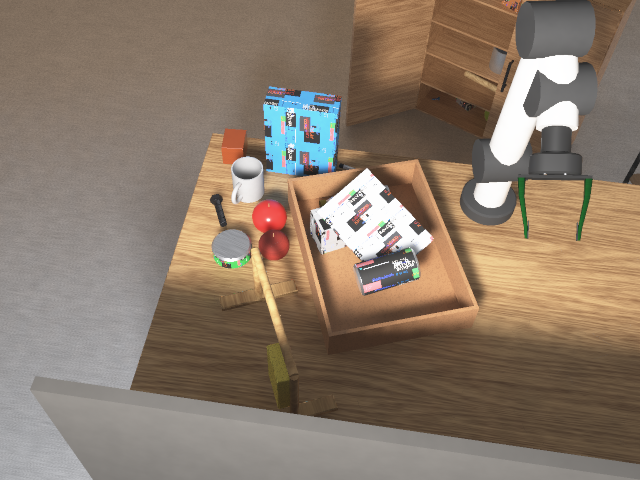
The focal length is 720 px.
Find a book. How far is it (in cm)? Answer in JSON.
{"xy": [373, 220], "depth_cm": 148.6}
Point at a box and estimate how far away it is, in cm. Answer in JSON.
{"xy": [301, 131], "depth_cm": 157.2}
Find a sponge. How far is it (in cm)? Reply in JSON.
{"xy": [278, 375], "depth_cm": 121.8}
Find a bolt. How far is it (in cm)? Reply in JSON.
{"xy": [219, 209], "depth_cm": 160.0}
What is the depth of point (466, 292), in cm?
143.5
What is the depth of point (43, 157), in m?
2.834
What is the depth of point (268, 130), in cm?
158.6
